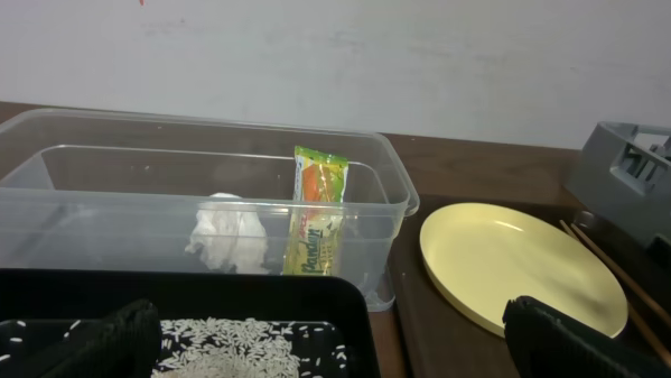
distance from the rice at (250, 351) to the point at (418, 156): 39.6 cm
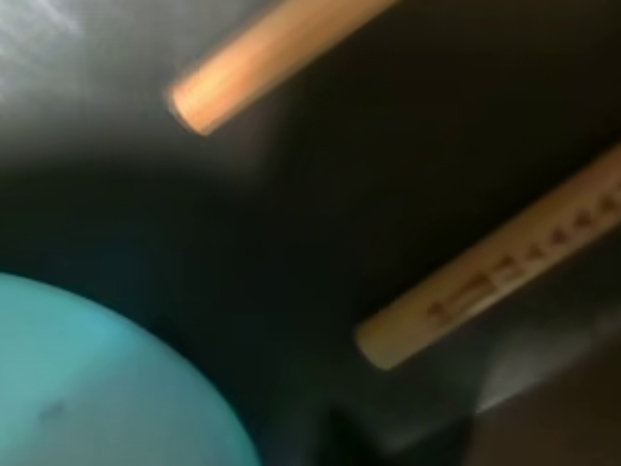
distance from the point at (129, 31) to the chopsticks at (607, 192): 6.5 cm
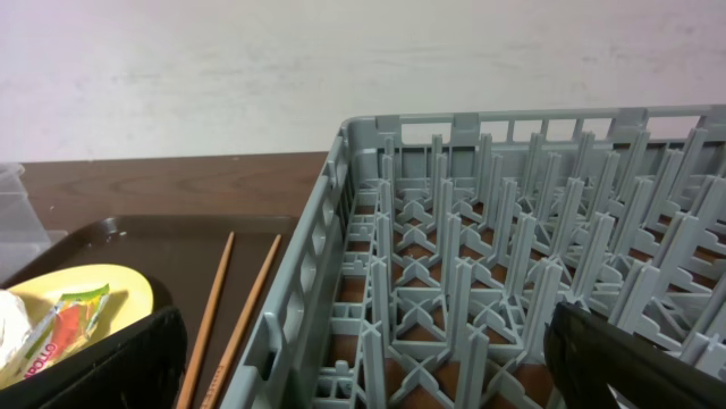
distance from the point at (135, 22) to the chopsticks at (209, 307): 45.5 cm
